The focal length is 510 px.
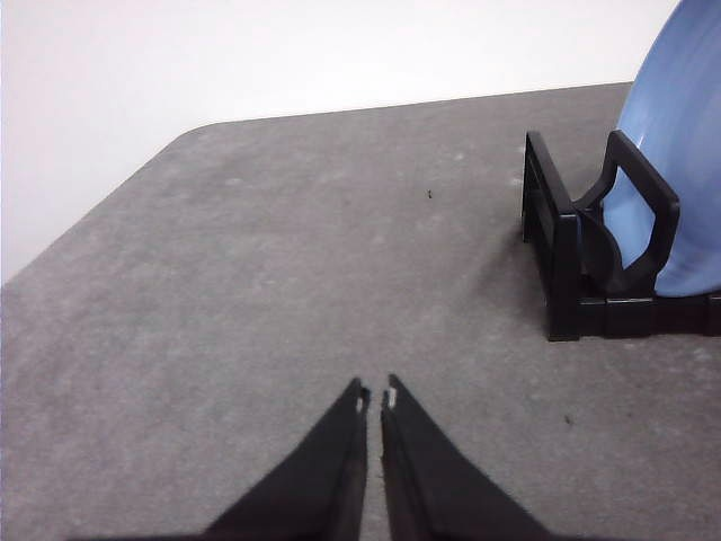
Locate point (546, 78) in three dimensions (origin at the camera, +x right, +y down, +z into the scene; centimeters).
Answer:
(22.3, -24.8, 66.7)

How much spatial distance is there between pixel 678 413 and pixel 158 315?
31.9 centimetres

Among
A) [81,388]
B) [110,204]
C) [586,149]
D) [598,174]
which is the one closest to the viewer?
[81,388]

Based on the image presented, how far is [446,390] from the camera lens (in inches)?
10.56

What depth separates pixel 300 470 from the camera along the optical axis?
8.3cm

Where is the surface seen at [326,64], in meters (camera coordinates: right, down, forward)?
(-0.065, -0.271, 0.678)

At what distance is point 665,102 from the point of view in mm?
344

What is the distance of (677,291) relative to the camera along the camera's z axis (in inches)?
10.36

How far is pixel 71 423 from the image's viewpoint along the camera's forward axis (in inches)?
11.18

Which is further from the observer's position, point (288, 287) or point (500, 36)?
point (500, 36)

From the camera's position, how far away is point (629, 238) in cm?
33.0

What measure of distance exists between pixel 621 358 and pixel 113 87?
728 millimetres

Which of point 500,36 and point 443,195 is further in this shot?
point 500,36

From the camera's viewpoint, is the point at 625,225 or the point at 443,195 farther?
the point at 443,195

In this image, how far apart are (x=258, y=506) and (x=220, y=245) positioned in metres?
0.38

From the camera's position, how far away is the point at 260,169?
0.57 meters

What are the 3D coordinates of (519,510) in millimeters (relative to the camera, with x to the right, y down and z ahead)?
(21, 35, 75)

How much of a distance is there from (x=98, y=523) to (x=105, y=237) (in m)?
0.31

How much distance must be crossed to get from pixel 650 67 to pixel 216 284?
1.118ft

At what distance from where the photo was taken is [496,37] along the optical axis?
644mm

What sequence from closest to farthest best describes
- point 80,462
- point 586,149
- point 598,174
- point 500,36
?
point 80,462 → point 598,174 → point 586,149 → point 500,36

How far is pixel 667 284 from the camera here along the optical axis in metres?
0.27

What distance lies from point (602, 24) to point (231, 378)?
608 millimetres
